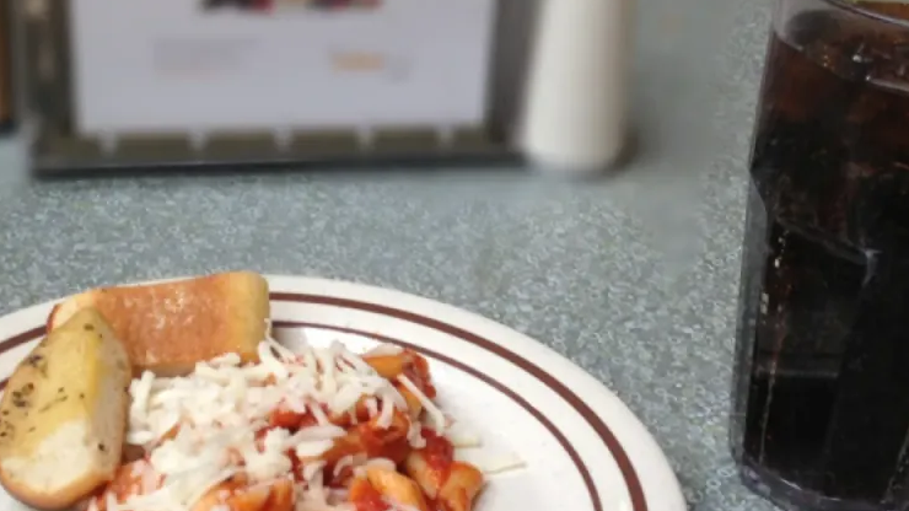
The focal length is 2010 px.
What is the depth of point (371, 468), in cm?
63.8
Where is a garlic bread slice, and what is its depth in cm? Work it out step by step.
Pixel: (63, 417)
Opposite edges: (31, 505), (97, 311)
Size in pixels = √((97 - 31)² + (505 - 311)²) = 205 px
Real size ≈ 6.5 cm
Distance = focal length · real size / size in pixels = 2010 · 6.5 / 205 = 63.7 cm
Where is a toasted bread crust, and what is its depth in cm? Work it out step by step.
Pixel: (179, 318)
Opposite edges: (49, 321), (268, 318)
Size in pixels = √((268 - 49)² + (321 - 318)²) = 219 px
Real size ≈ 7.5 cm
Distance = focal length · real size / size in pixels = 2010 · 7.5 / 219 = 68.8 cm
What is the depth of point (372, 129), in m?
0.908
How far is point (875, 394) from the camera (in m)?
0.659
